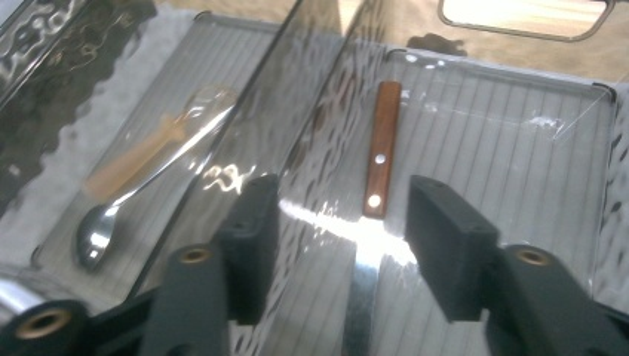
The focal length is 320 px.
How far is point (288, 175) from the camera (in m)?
0.15
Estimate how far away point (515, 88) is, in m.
0.22
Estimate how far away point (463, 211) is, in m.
0.08
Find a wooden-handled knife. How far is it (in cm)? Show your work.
Pixel: (381, 149)
Opposite edges: (374, 217), (390, 81)
Apparent size = sqrt((390 - 374)^2 + (217 - 81)^2) = 137 px
Actual size ≈ 9.3 cm
Distance from the camera = focal length * actual size / apparent size = 320 * 9.3 / 137 = 21.7 cm
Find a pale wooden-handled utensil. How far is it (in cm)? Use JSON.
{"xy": [137, 159], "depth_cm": 23.4}
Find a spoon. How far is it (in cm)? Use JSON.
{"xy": [100, 235], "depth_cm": 22.1}
